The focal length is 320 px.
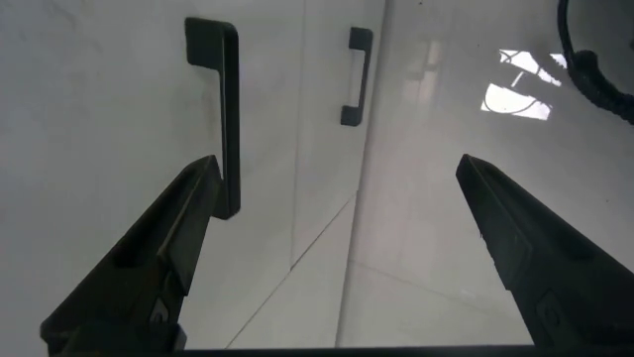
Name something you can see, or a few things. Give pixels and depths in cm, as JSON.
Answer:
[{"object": "drawer handle", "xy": [227, 118], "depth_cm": 16.1}]

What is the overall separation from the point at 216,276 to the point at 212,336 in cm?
5.3

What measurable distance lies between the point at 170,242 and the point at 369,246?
23.89 inches

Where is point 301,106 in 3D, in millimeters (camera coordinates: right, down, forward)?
(-12, -63, 269)

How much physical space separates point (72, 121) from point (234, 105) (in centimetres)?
6.7

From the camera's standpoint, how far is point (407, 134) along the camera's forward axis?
0.542m

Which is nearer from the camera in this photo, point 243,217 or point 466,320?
point 243,217

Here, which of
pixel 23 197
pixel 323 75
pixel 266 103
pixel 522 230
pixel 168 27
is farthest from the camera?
pixel 323 75

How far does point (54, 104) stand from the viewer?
114 millimetres

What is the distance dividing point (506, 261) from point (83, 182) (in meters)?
0.156

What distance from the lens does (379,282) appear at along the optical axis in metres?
0.685

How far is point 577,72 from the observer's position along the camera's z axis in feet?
1.024

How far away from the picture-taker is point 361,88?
347mm

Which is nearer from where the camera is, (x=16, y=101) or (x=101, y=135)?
(x=16, y=101)

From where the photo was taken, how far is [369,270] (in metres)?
0.687

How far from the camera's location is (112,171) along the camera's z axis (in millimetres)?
139

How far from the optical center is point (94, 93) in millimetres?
124

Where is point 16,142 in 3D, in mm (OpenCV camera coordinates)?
(-100, -14, 107)
